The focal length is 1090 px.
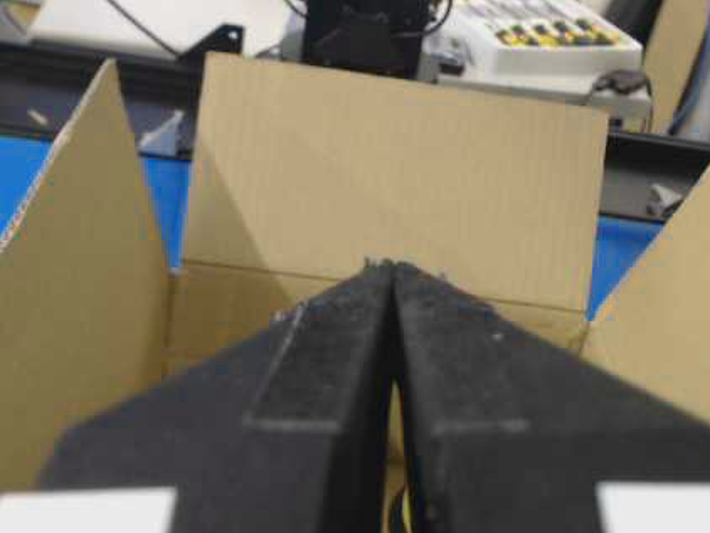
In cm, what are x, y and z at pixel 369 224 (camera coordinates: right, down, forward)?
(0.5, -1.6, 41.4)

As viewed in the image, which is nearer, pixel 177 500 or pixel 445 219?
pixel 177 500

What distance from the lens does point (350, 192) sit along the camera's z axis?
0.410 meters

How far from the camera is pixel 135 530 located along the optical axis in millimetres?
81

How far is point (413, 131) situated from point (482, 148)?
27 mm

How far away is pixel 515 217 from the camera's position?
1.358 feet

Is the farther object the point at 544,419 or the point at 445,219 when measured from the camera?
the point at 445,219

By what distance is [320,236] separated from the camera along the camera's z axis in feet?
1.366

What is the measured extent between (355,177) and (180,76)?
0.300 m

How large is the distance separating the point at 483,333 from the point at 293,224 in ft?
0.969

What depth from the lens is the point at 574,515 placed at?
0.267 ft

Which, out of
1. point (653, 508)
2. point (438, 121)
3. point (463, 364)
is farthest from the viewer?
point (438, 121)

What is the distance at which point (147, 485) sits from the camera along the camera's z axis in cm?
8.7

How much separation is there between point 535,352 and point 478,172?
0.296 m

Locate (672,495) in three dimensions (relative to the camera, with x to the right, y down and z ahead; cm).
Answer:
(2.4, 1.7, 8.3)

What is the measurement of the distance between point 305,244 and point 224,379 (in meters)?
0.308

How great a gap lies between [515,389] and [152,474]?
0.036 metres

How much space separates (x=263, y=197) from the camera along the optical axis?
0.411 metres

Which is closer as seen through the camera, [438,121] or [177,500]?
[177,500]

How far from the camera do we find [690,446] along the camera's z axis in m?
0.091

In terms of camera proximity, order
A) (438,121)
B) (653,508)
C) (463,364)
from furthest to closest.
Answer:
(438,121) → (463,364) → (653,508)

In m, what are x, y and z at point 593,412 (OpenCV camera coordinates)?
(0.022, 0.013, 0.099)

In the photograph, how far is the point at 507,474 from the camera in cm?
8.7
